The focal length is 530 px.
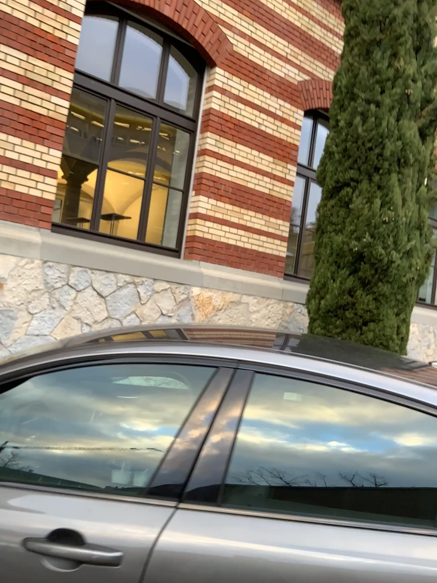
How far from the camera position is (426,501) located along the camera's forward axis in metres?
1.39

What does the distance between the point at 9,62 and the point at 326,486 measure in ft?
15.6

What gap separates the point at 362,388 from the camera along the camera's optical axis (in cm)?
147

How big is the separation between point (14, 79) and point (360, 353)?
174 inches

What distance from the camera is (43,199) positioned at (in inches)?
197

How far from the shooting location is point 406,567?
123 cm

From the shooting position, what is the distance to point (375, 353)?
1.66m

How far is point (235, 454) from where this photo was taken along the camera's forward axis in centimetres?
142

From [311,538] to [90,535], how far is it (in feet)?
1.77

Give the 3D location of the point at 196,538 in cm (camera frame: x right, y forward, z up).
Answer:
(-5, 129, -60)

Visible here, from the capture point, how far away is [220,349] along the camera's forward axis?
1567 millimetres

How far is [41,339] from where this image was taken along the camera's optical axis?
487 centimetres

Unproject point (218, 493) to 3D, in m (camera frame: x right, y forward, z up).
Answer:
(0.00, 1.37, -0.52)

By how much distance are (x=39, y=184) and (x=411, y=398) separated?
434 centimetres

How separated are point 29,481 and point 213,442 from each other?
0.51 meters

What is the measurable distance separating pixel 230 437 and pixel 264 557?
0.31 m

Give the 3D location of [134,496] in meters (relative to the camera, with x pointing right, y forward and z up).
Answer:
(-0.22, 1.38, -0.53)

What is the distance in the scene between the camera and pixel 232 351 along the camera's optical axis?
5.07ft
